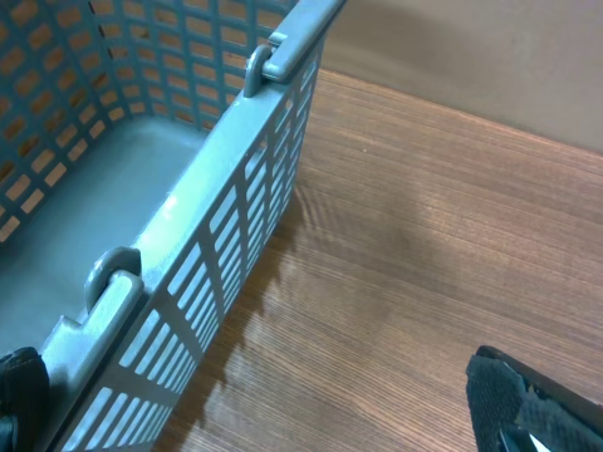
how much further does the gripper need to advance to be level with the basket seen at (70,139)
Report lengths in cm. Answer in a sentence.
The basket is 36.1 cm ahead.

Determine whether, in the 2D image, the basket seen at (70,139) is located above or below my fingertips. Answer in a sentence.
In the 2D image, the basket seen at (70,139) is above the fingertips.

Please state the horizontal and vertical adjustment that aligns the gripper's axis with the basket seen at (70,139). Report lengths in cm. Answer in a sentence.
You'd move 20.4 cm to the left and 3.6 cm down.

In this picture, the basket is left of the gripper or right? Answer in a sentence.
I'm going with left.

